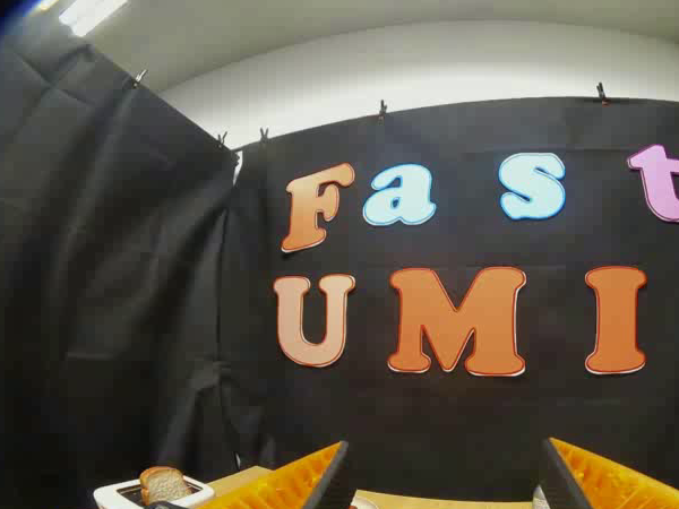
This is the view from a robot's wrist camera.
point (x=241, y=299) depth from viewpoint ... 141 centimeters.
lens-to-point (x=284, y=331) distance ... 124 centimeters.
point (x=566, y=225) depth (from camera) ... 92 centimeters.
